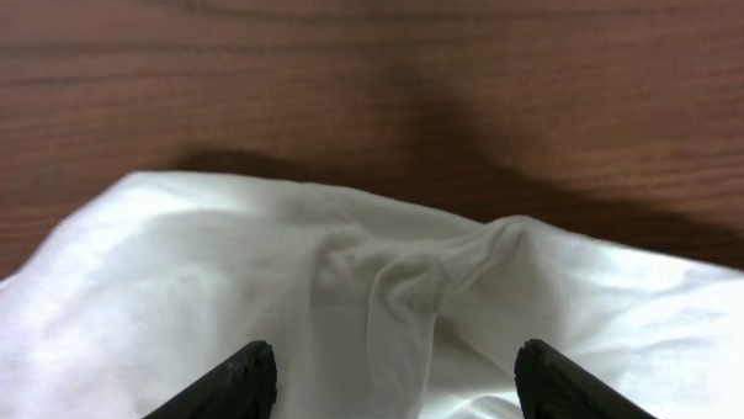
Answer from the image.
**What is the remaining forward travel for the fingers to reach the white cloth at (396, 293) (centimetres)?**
4.3 centimetres

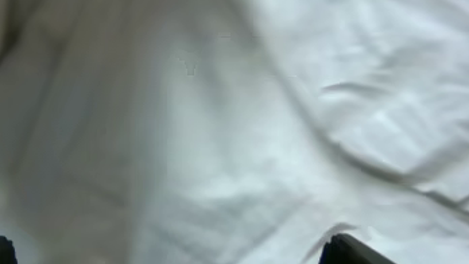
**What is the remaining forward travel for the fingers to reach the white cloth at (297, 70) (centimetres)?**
13.7 centimetres

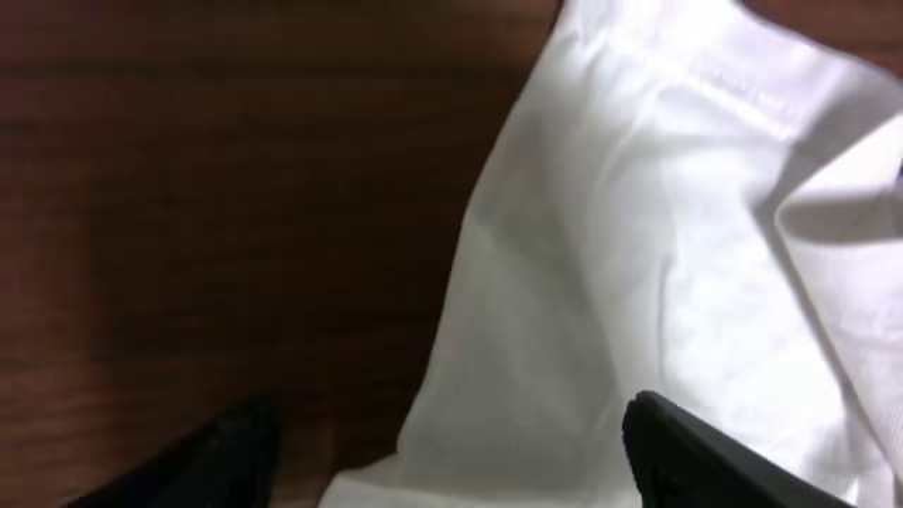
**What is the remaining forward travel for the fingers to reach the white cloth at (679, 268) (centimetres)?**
3.0 centimetres

